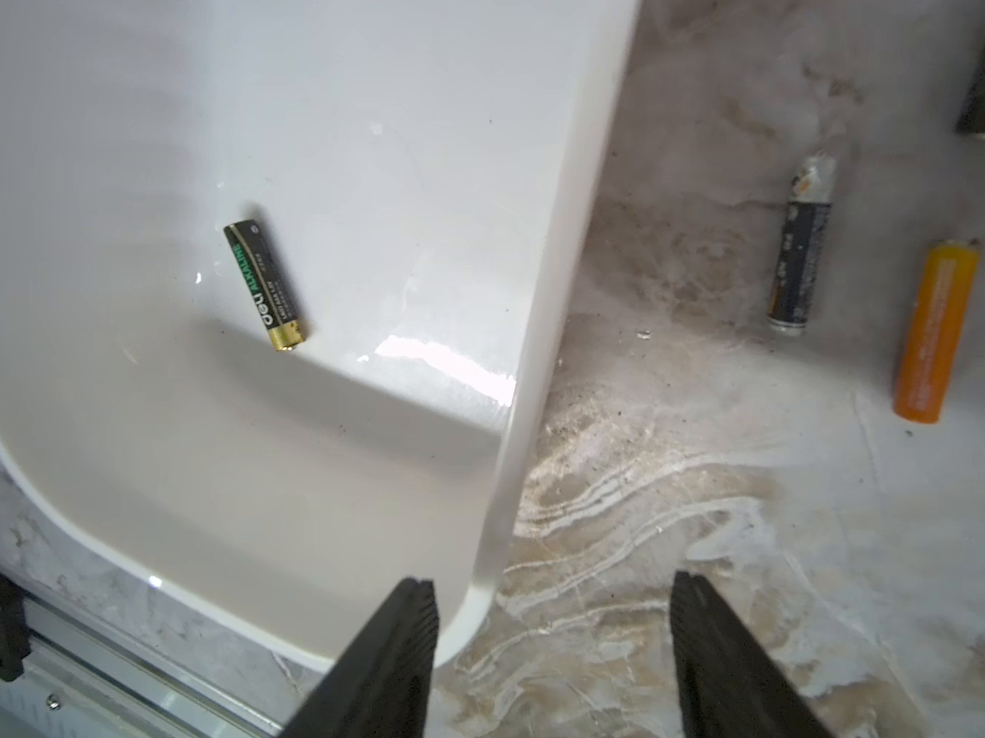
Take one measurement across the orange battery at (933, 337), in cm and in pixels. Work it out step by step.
True size ≈ 4.2 cm
Edge pixels: (913, 420), (957, 240)
Size in the image = √((957 − 913)² + (420 − 240)²) = 185 px
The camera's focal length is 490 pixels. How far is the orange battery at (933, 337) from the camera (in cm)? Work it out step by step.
Depth = focal length × true size / size in the image = 490 × 4.2 / 185 = 11.1 cm
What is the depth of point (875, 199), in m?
0.123
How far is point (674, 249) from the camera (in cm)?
13.9
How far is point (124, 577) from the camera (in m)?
0.258
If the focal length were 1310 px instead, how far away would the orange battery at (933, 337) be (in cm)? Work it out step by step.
Depth = focal length × true size / size in the image = 1310 × 4.2 / 185 = 29.7 cm
